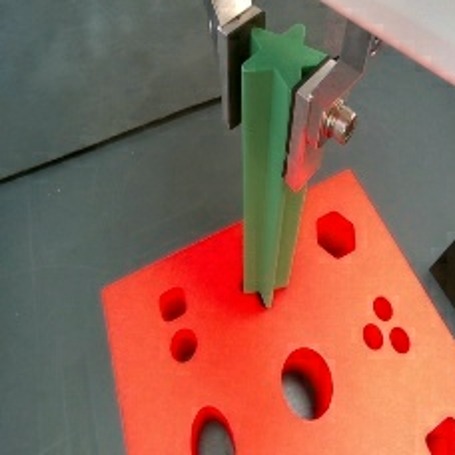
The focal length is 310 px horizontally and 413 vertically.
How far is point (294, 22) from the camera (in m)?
0.42
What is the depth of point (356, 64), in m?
0.10
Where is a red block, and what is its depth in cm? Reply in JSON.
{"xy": [384, 368], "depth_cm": 21.9}
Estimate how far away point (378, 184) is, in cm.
35.5
